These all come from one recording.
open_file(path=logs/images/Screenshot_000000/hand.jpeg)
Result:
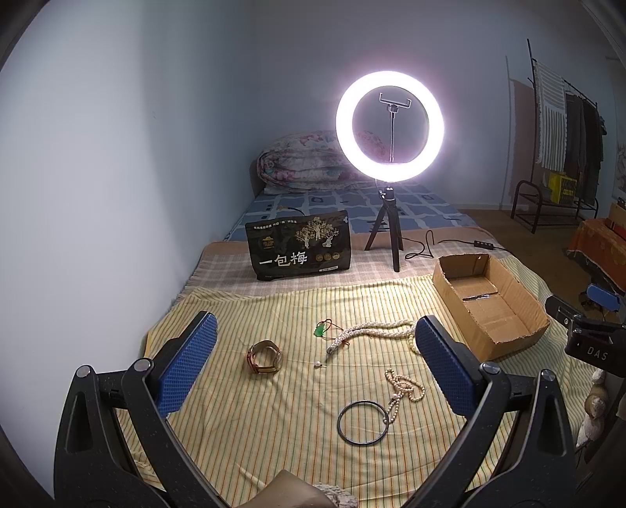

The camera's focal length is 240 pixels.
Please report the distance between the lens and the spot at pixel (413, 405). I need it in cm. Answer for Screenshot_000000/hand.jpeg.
26.7 centimeters

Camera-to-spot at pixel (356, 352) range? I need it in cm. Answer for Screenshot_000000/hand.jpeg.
36.9 centimeters

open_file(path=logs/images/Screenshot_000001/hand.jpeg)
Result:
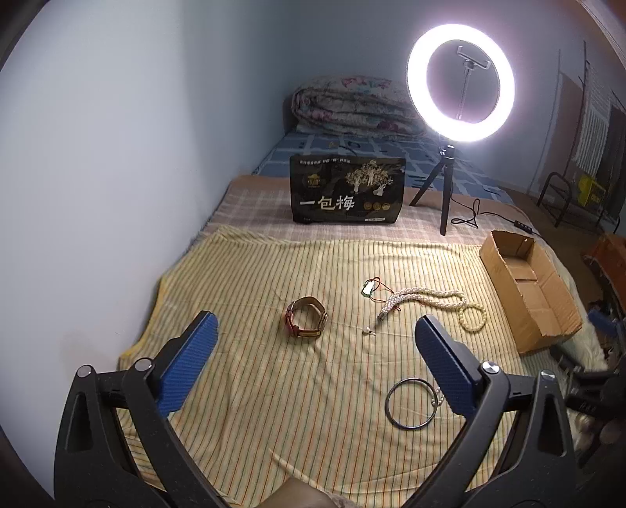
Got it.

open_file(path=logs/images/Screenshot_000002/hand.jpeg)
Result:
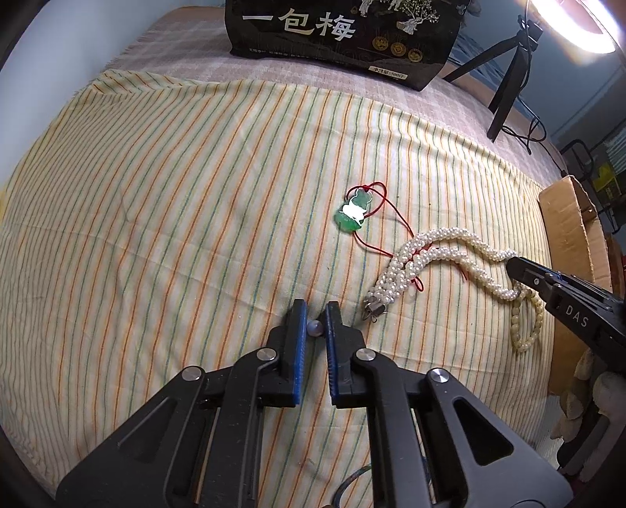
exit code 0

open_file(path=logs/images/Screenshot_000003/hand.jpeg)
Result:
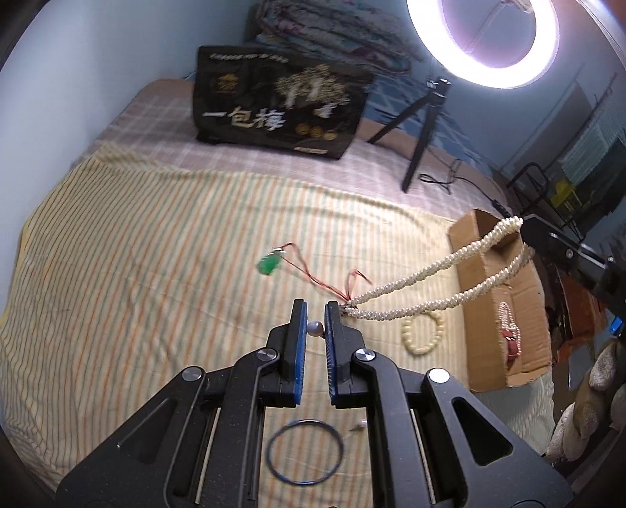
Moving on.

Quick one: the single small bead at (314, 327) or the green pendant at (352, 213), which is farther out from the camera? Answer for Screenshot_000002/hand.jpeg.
the green pendant

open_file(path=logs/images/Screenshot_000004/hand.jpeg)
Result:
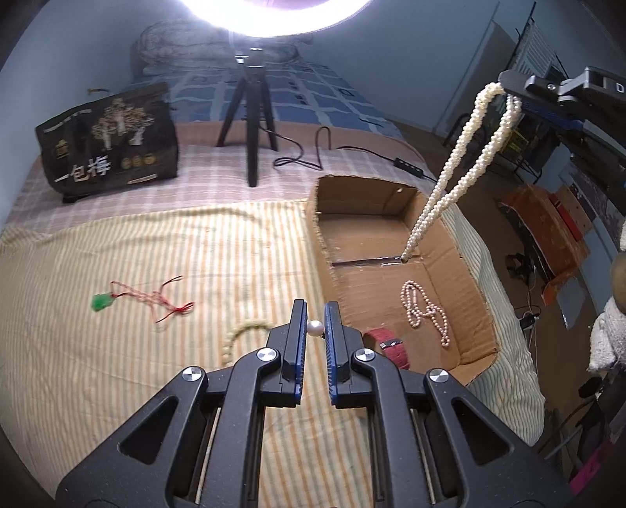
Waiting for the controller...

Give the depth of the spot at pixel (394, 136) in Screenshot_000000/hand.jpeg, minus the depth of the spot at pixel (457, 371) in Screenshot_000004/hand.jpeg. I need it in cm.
27.5 centimeters

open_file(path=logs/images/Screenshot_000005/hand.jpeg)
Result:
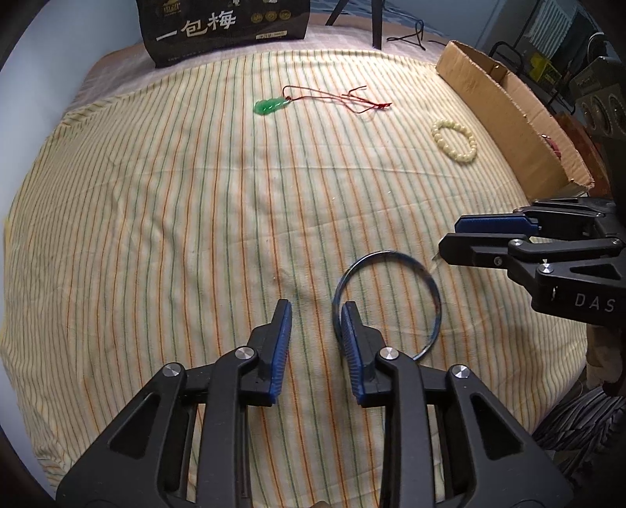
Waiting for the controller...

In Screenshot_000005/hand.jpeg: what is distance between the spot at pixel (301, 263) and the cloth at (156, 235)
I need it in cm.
9.5 centimeters

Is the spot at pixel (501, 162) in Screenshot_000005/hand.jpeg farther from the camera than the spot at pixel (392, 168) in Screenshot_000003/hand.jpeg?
no

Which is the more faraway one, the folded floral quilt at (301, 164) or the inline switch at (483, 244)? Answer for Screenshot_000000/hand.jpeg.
the folded floral quilt

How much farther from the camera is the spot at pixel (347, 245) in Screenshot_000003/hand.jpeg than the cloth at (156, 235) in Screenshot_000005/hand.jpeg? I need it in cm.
14.7 centimeters

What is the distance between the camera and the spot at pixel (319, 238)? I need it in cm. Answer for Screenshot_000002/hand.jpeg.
13.5 centimeters

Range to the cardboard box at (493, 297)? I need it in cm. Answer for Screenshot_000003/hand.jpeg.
22.0 centimeters

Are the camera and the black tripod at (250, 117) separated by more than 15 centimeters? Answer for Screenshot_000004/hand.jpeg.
yes

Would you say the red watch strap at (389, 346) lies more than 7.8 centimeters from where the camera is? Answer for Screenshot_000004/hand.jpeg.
yes

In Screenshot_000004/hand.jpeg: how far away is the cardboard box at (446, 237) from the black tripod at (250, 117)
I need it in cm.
31.0 centimeters

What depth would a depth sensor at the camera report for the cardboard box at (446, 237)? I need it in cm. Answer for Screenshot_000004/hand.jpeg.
28.2 centimeters

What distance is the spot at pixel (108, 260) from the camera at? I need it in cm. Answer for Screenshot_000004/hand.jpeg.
20.8 centimeters

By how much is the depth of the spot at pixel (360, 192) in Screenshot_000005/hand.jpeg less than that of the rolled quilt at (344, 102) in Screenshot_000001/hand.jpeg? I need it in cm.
87.1 centimeters

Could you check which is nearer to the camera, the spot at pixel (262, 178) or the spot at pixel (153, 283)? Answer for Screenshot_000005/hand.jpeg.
the spot at pixel (153, 283)

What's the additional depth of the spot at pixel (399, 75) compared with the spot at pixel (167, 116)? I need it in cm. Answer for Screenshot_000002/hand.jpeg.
6.7 centimeters

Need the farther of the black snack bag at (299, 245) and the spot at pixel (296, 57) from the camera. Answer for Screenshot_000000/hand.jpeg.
the spot at pixel (296, 57)

